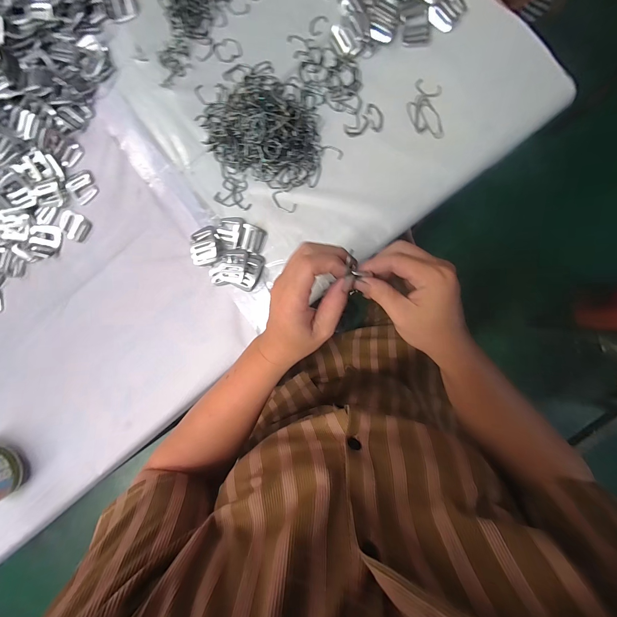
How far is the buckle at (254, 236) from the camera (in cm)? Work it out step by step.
Edge pixels: (254, 225), (247, 251)
True span ≈ 3.8 cm
Span in pixels = sqrt((254 - 247)^2 + (251 - 225)^2) = 27 px
Focal length ≈ 290 px
Depth = focal length * true span / span in pixels = 290 * 3.8 / 27 = 40.8 cm
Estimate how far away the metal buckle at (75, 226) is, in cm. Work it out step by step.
Edge pixels: (58, 220), (89, 232)
True span ≈ 4.9 cm
Span in pixels = sqrt((89 - 58)^2 + (232 - 220)^2) = 33 px
Depth = focal length * true span / span in pixels = 290 * 4.9 / 33 = 43.1 cm
